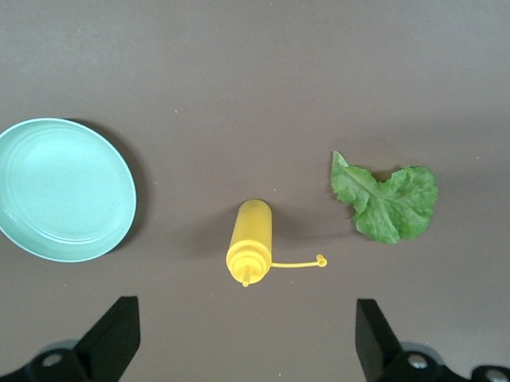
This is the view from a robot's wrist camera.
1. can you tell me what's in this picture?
a mint-green plate, a yellow squeeze bottle and a green leaf are spread out on a plain surface, with two black gripper fingers at the bottom edge.
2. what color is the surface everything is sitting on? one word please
gray
3. The green lettuce leaf at <389, 201> is on the left or the right of the end effector?
right
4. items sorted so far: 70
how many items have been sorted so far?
70 items
5. So is the mint-green plate at <58, 189> left of the fingers, or right of them?
left
6. The mint-green plate at <58, 189> — how far ahead of the fingertips along the approach axis? (Unit: inches) Round it.
13
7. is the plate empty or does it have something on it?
the plate is empty.
